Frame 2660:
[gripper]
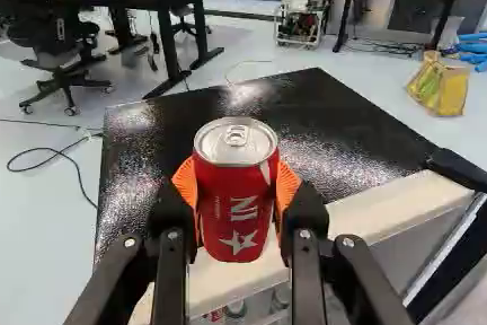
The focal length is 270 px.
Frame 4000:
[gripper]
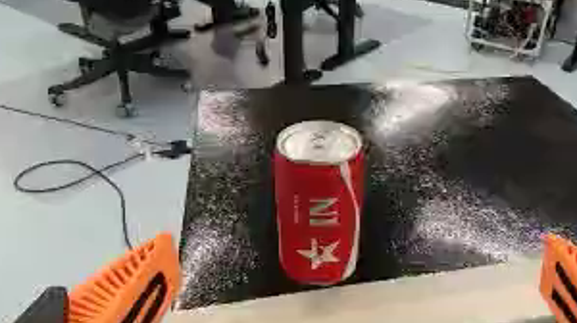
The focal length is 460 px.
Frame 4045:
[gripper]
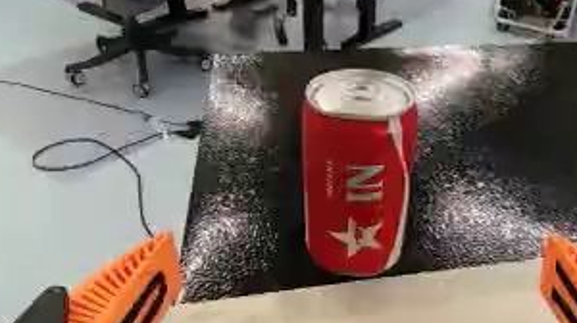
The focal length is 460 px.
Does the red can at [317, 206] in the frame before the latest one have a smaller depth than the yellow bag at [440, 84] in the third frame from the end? yes
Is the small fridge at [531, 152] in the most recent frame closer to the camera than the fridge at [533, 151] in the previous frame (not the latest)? yes
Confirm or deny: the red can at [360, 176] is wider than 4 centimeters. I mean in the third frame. yes
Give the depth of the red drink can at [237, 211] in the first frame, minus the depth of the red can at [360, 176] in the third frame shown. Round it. -4 centimeters
